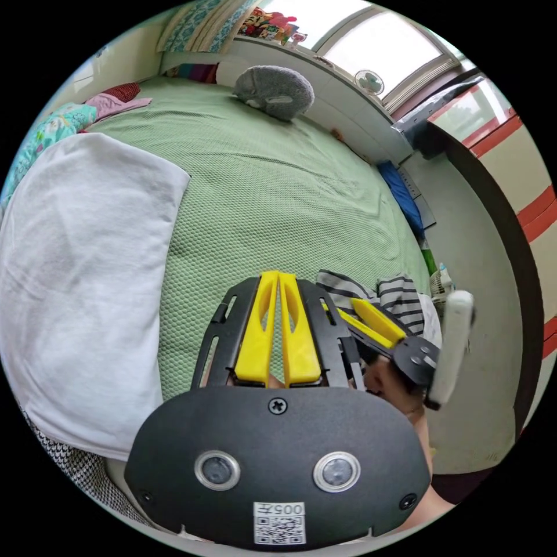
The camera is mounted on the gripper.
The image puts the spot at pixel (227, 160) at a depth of 33.1 cm.
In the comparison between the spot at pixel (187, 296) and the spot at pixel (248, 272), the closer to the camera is the spot at pixel (187, 296).
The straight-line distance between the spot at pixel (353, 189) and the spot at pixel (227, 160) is 55.0 cm.
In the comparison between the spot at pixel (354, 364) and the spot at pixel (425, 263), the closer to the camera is the spot at pixel (354, 364).
